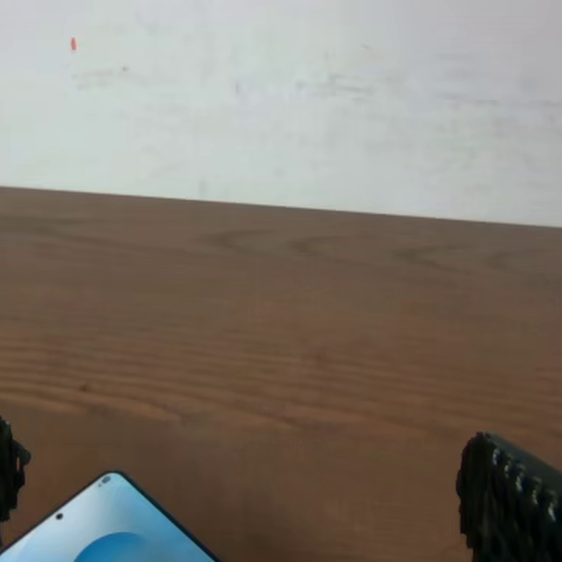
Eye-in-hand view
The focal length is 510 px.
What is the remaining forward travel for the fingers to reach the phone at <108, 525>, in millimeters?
99 millimeters in the pointing direction.
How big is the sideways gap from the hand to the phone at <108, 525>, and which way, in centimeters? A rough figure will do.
Roughly 6 centimeters left.
